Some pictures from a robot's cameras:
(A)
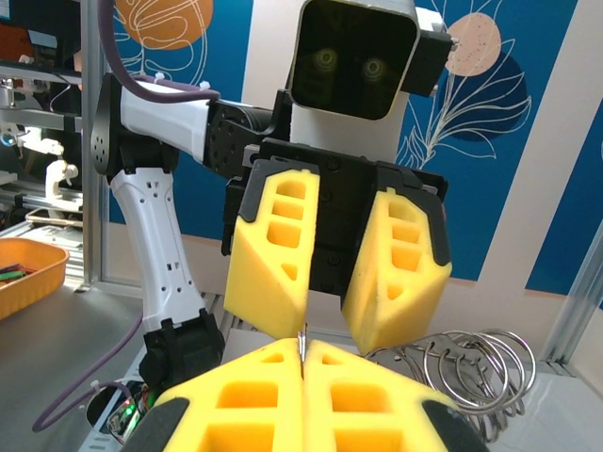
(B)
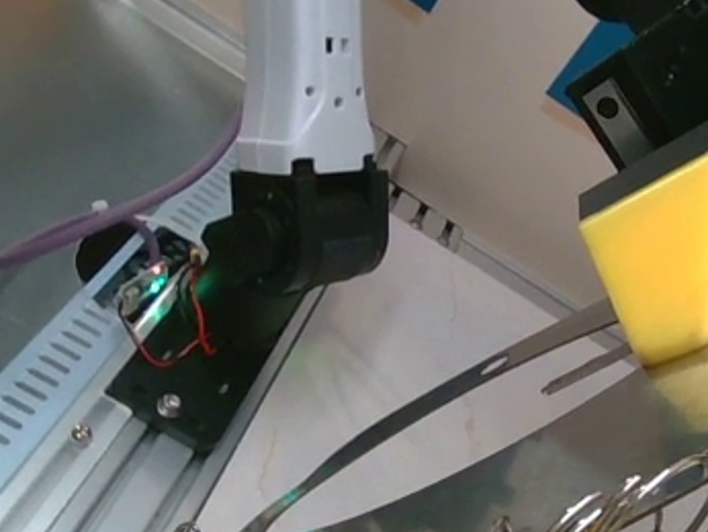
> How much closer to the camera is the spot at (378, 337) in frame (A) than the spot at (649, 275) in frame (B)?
37 millimetres.
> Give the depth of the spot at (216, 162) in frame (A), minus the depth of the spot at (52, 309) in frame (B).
-196 millimetres.
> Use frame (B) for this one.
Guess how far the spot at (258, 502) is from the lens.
Around 466 millimetres.
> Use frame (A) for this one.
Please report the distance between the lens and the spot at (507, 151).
Around 687 millimetres.
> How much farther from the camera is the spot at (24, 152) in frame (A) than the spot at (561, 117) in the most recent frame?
381 millimetres.
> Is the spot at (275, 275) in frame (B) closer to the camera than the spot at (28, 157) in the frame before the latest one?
Yes.
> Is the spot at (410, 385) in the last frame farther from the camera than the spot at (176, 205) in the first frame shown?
No.
